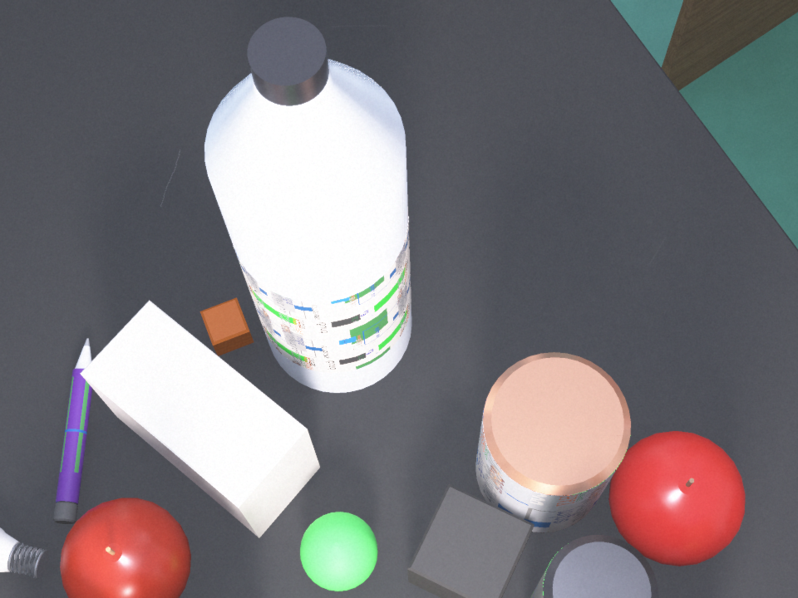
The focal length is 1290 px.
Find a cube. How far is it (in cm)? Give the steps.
Pixel: (227, 326)
Edges: (218, 305), (235, 349)
Size in pixels = sqrt((235 - 218)^2 + (349 - 305)^2) = 47 px
True size ≈ 2.9 cm
Depth = focal length * true size / size in pixels = 1290 * 2.9 / 47 = 79.6 cm
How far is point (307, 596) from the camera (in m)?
0.725
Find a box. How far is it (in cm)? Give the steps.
Pixel: (204, 418)
Edges: (113, 338), (296, 494)
Size in pixels = sqrt((296 - 113)^2 + (494 - 338)^2) = 240 px
True size ≈ 13.6 cm
Depth = focal length * true size / size in pixels = 1290 * 13.6 / 240 = 73.1 cm
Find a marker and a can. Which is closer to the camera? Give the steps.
Marker: pixel (74, 443), depth ≈ 74.6 cm
Can: pixel (551, 439), depth ≈ 64.1 cm
Compare the depths: 64.1 < 74.6
Closer: can
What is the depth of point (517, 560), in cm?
68.1
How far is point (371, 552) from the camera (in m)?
0.701
